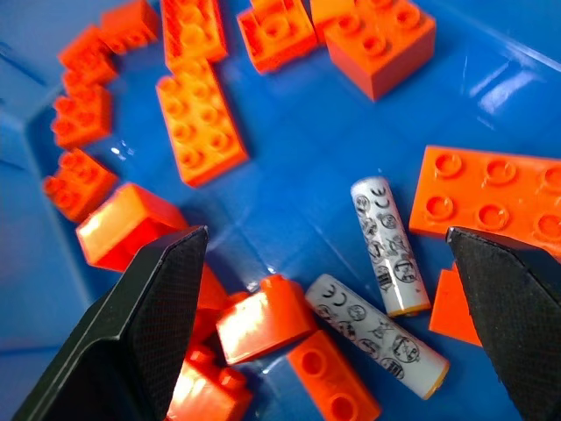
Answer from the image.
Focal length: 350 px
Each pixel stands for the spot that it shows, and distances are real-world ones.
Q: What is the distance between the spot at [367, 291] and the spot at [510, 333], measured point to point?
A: Roughly 5.6 cm in a straight line.
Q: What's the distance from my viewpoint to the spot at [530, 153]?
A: Somewhere near 12.3 cm.
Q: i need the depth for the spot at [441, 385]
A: 10.6 cm, roughly.
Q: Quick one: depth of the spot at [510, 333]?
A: It's 7.4 cm away.
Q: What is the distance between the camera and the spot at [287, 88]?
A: About 17.0 cm from the camera.
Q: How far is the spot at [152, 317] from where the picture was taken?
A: 6.6 cm, roughly.
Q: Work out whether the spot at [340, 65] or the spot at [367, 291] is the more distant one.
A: The more distant is the spot at [340, 65].
